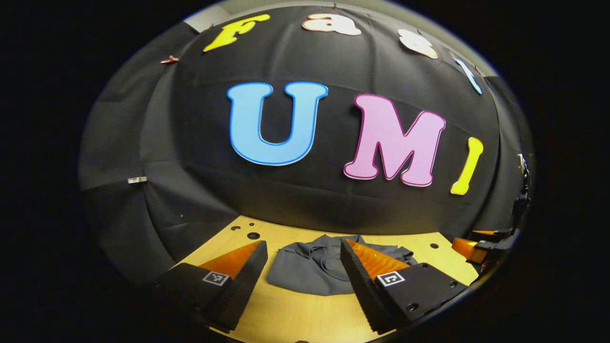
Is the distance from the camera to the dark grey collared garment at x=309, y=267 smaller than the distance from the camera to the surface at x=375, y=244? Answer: Yes.
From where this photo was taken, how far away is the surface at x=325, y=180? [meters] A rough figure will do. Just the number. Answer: 0.47
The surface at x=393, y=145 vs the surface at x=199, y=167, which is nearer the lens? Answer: surface at x=393, y=145
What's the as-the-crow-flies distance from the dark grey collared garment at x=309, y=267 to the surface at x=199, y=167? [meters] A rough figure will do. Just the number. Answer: 0.60
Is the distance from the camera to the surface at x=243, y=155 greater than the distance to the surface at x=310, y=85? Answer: Yes.
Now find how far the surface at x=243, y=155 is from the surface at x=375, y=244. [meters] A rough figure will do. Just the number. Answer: 0.62
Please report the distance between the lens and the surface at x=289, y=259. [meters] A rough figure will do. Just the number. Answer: 0.41
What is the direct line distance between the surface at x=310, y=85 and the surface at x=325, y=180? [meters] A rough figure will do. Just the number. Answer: 0.33
